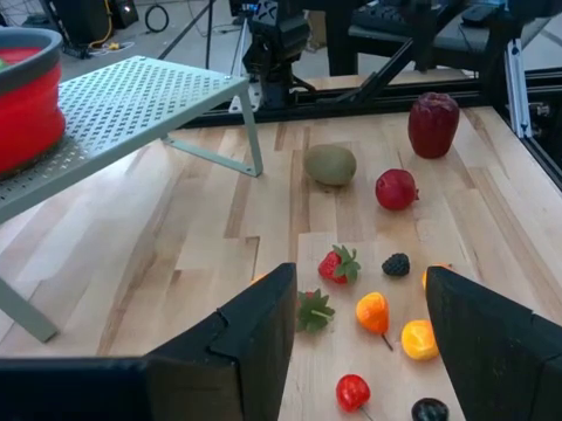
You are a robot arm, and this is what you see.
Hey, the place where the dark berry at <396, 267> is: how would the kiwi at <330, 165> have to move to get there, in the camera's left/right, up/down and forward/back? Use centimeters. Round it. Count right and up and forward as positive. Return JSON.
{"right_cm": 6, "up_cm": -11, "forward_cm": -10}
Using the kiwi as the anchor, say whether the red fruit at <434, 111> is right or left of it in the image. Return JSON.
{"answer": "right"}
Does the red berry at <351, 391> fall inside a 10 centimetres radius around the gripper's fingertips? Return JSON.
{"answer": false}
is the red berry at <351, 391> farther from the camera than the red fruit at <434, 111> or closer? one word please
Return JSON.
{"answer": "closer"}
